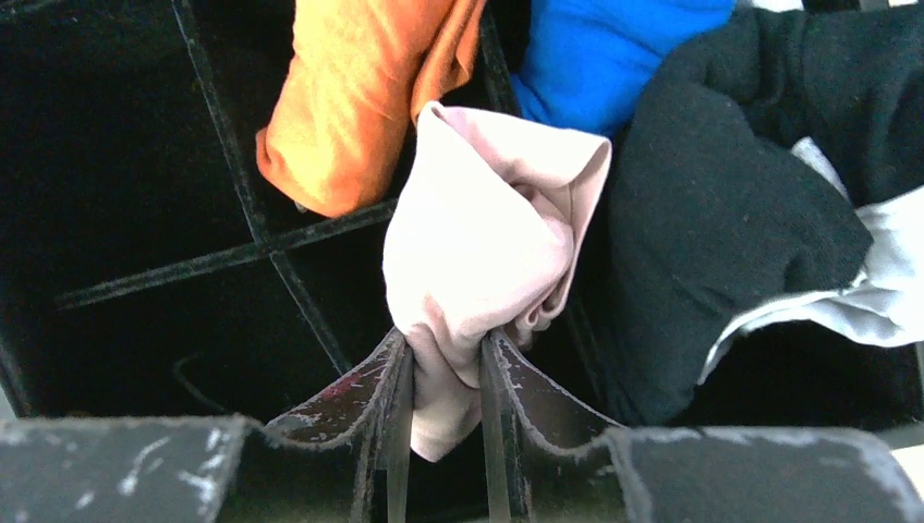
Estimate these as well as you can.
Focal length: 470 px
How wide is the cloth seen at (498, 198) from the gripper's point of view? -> about 4.7 centimetres
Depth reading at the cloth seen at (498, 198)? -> about 10.0 centimetres
